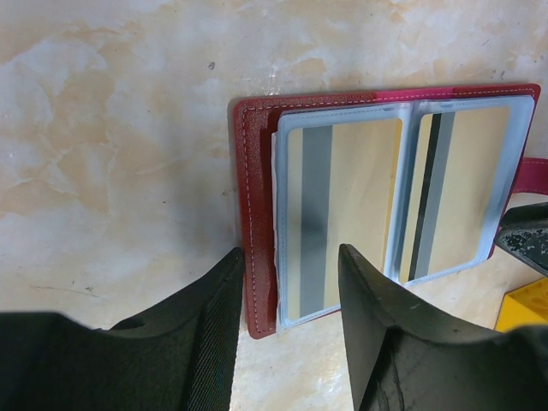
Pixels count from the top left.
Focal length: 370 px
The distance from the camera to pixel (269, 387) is 19.2 cm.
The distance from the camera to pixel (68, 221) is 12.3 cm.
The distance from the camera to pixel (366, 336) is 8.4 cm.
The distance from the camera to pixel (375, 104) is 14.4 cm.
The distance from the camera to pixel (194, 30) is 11.6 cm.
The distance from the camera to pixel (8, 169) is 11.1 cm.
